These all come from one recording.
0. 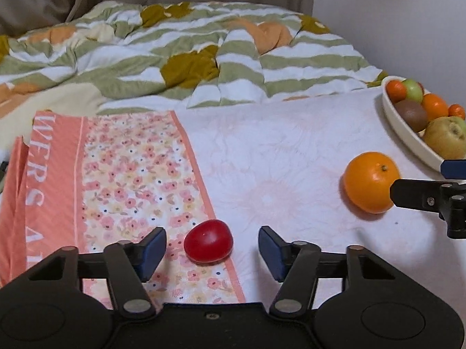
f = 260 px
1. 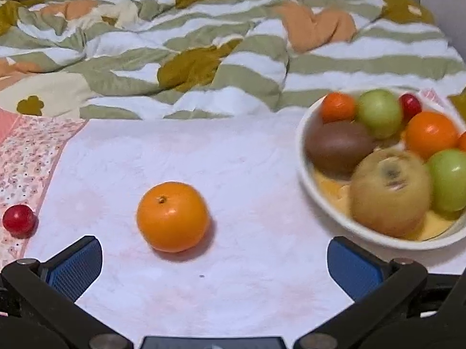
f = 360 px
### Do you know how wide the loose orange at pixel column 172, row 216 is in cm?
5.7

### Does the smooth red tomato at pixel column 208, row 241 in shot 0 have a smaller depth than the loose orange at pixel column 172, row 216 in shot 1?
Yep

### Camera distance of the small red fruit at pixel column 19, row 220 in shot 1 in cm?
30.7

